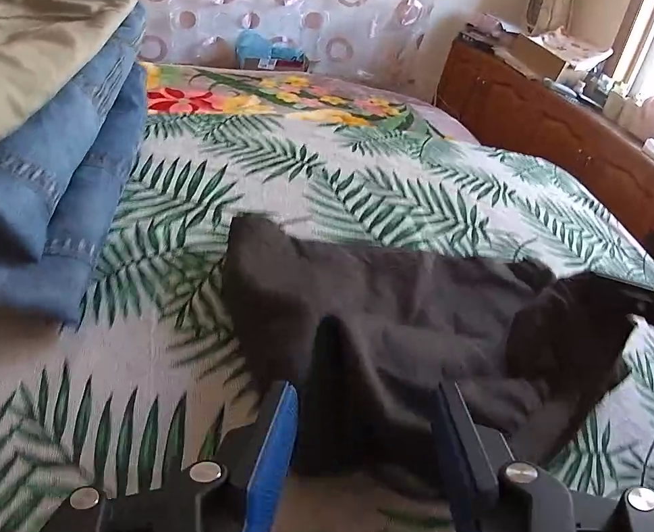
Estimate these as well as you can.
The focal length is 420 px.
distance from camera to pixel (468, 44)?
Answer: Roughly 184.2 cm from the viewpoint.
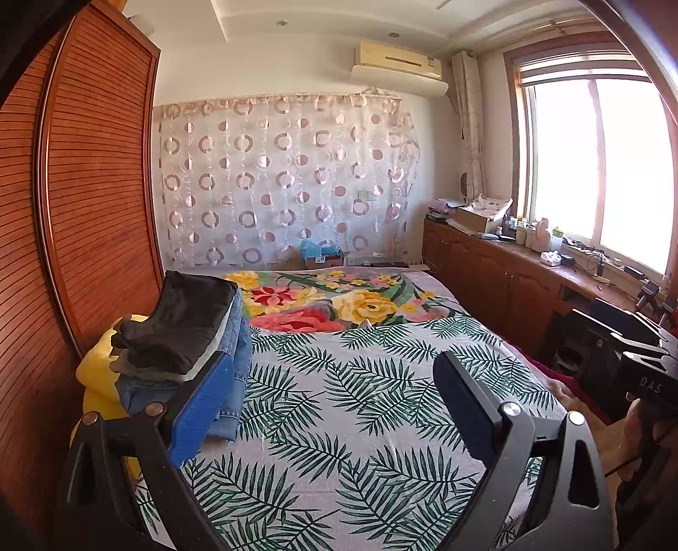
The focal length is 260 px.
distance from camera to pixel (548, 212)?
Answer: Roughly 133.5 cm from the viewpoint.
